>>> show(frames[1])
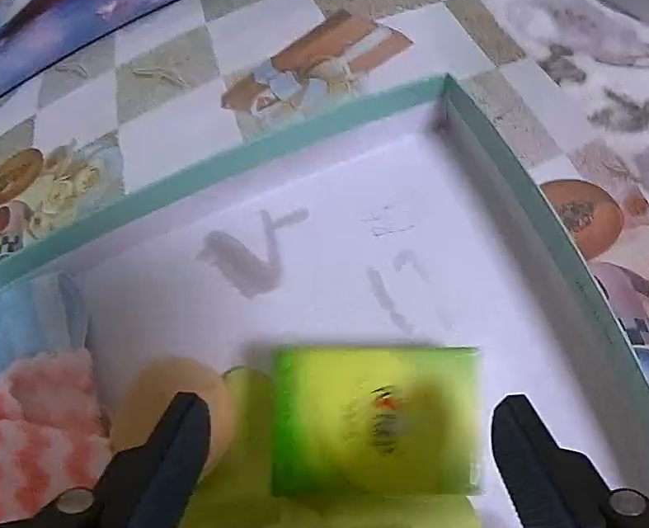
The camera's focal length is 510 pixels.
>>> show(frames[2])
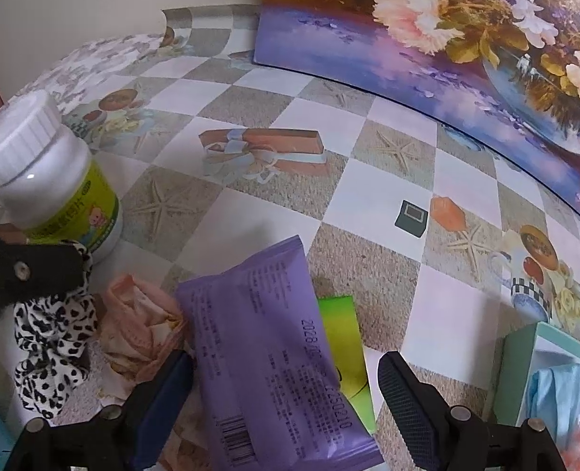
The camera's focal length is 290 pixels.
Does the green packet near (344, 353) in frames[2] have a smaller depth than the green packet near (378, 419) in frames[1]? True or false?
true
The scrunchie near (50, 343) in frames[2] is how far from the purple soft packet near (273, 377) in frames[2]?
115 mm
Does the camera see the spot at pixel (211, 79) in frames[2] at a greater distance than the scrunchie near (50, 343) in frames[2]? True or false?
true
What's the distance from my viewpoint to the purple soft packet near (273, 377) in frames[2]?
94 mm
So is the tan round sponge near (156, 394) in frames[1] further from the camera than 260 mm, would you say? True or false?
false
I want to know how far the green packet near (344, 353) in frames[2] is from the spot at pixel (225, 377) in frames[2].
50 mm
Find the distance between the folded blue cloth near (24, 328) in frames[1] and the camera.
191 mm
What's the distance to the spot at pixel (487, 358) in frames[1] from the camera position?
172 mm
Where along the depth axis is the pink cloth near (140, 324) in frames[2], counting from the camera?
106 mm
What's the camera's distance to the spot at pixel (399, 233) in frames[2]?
173 mm
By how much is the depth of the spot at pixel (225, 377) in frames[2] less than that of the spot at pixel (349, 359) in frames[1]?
57 mm
